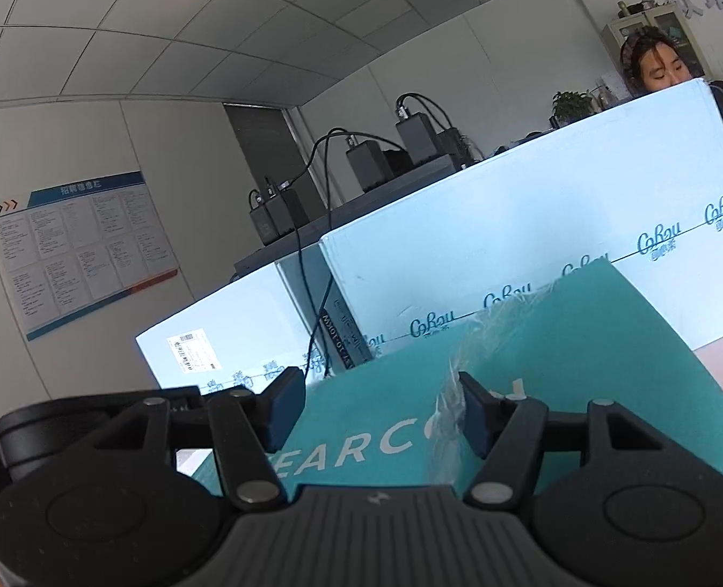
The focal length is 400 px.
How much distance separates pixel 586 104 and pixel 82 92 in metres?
3.703

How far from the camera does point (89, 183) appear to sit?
1861 mm

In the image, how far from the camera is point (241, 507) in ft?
0.177

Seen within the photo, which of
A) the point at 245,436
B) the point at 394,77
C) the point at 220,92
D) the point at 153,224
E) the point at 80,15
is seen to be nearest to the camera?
the point at 245,436

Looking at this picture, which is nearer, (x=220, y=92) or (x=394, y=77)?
(x=220, y=92)

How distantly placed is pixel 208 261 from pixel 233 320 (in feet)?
7.101

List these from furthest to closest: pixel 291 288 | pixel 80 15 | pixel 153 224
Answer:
pixel 153 224, pixel 80 15, pixel 291 288

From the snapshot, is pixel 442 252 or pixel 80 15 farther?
pixel 80 15

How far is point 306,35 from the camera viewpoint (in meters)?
2.551

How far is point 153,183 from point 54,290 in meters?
1.008

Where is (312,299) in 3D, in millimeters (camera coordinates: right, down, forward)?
(-58, 7, 476)

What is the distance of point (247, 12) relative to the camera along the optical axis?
6.362ft

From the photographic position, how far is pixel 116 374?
1734 millimetres

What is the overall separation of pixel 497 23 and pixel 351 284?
3.762m

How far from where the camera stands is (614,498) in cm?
4.8

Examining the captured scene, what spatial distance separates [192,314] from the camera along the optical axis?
0.569 meters

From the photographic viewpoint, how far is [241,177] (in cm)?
301.8

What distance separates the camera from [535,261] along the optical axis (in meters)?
0.344

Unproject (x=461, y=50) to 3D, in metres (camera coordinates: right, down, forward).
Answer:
(0.931, -2.281, 3.179)

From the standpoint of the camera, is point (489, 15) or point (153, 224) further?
point (489, 15)

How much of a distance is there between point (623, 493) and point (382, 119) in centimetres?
407.6

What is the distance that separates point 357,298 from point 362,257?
0.045 metres

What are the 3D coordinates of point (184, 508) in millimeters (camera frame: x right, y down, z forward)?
(-27, 33, 50)
